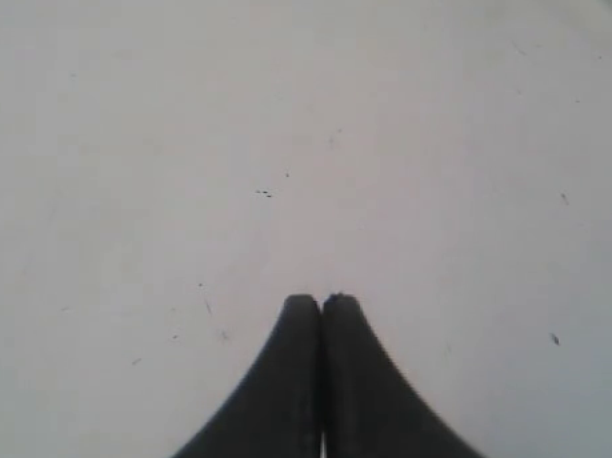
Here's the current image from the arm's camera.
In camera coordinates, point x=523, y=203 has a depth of 31 centimetres.
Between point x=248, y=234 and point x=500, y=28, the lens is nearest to point x=248, y=234.
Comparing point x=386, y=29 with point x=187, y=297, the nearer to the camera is point x=187, y=297.
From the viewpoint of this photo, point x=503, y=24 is 41 centimetres away.
